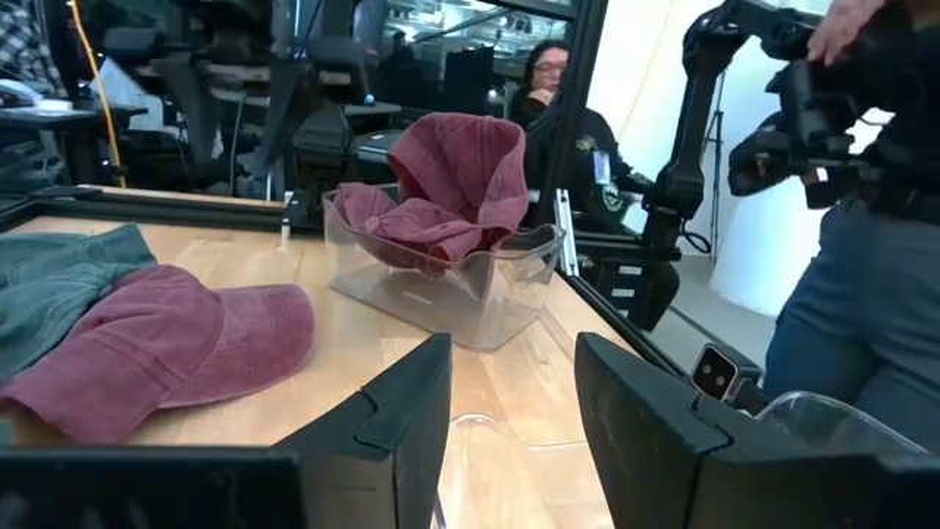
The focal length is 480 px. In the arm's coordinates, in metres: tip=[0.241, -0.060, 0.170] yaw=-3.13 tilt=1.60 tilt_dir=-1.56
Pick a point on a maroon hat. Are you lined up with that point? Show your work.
Maroon hat: pixel (178, 344)
Spot straight below the gripper: below the image
Gap right in the image ≈ -0.196 m
Gap up in the image ≈ 0.197 m
Image right, in the arm's axes = (cos(yaw), sin(yaw)) = (cos(-3.13), sin(-3.13)) = (-1.000, -0.012)
Image up, in the arm's axes = (-sin(yaw), cos(yaw)) = (0.012, -1.000)
Move = gap right · image right + gap up · image up = -0.196 · (-1.000, -0.012) + 0.197 · (0.012, -1.000) = (0.198, -0.195) m
Goal = tip + move = (0.241, -0.060) + (0.198, -0.195) = (0.439, -0.255) m
Distance to move = √(0.198² + (-0.195)²) = 0.278 m
Lined up (within 0.02 m)? 0.278 ≥ 0.02, so no
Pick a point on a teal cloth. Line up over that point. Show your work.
Teal cloth: pixel (66, 281)
Spot straight below the gripper: below the image
Gap right in the image ≈ -0.311 m
Gap up in the image ≈ 0.248 m
Image right, in the arm's axes = (cos(yaw), sin(yaw)) = (cos(-3.13), sin(-3.13)) = (-1.000, -0.012)
Image up, in the arm's axes = (-sin(yaw), cos(yaw)) = (0.012, -1.000)
Move = gap right · image right + gap up · image up = -0.311 · (-1.000, -0.012) + 0.248 · (0.012, -1.000) = (0.314, -0.244) m
Goal = tip + move = (0.241, -0.060) + (0.314, -0.244) = (0.555, -0.304) m
Distance to move = √(0.314² + (-0.244)²) = 0.398 m
Lined up to begin with (within 0.02 m)? 0.398 ≥ 0.02, so no
